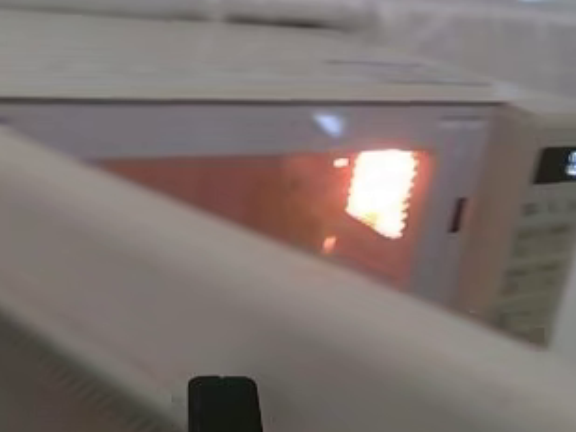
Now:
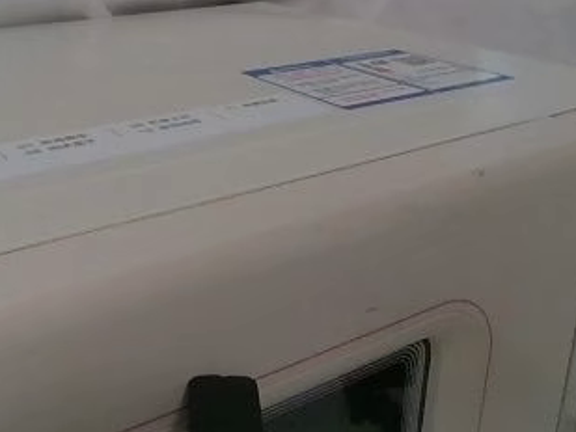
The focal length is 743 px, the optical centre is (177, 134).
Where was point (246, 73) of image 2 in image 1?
[321, 61]
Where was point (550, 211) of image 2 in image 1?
[493, 147]
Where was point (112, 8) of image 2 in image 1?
[225, 16]
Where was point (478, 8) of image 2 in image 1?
[488, 61]
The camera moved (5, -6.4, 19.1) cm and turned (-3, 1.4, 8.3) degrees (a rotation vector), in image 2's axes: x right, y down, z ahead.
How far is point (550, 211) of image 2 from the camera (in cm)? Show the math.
In image 1: (493, 147)
Lens distortion: small
Without the rotation = (493, 147) rotated by (3, -1.4, -8.3) degrees = (468, 64)
Shift in y = 64 - 211 = -147 px
Pixels from centre = 64 - 134 = -70 px
Depth = (focal length × move down - pixels from centre × move ahead) / shift = (743 × (-6.4) - (-70) × 19.1) / (-147) = (-4755.2 - (-1337)) / (-147) = -3418.2 / (-147) = 23.3 cm
